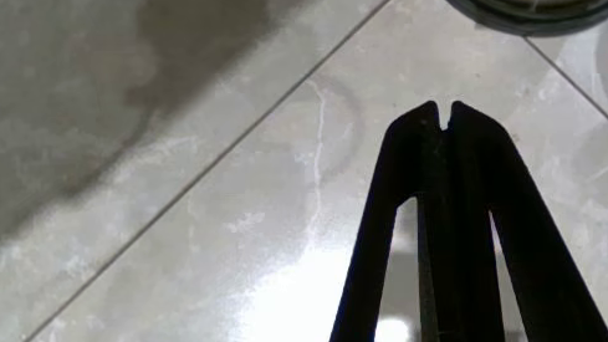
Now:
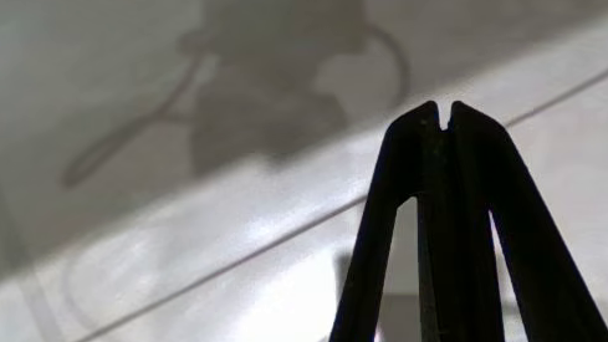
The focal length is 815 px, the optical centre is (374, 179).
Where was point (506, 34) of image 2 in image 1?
[263, 7]
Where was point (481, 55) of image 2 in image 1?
[243, 36]
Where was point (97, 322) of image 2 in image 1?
out of view
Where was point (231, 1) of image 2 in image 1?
out of view
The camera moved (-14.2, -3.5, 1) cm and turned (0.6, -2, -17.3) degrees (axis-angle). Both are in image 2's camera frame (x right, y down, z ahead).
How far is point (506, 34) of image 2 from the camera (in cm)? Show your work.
Match in image 1: (263, 7)
Lens distortion: small
With the camera's turn undone = (263, 7) rotated by (-0.6, 2, 17.3) degrees = (346, -5)
Disparity in x = 346 - 506 = -160 px
Pixels from centre = 346 - 374 = -28 px
Depth = (focal length * move right - pixels from centre * move ahead) / disparity = (815 * (-14.2) - (-28) * 1) / (-160) = (-11573 - (-28)) / (-160) = -11545 / (-160) = 72.2 cm
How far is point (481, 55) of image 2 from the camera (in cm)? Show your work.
Match in image 1: (243, 36)
Lens distortion: small
With the camera's turn undone = (243, 36) rotated by (-0.6, 2, 17.3) degrees = (319, 17)
Disparity in x = 319 - 481 = -162 px
Pixels from centre = 319 - 374 = -55 px
Depth = (focal length * move right - pixels from centre * move ahead) / disparity = (815 * (-14.2) - (-55) * 1) / (-162) = (-11573 - (-55)) / (-162) = -11518 / (-162) = 71.1 cm
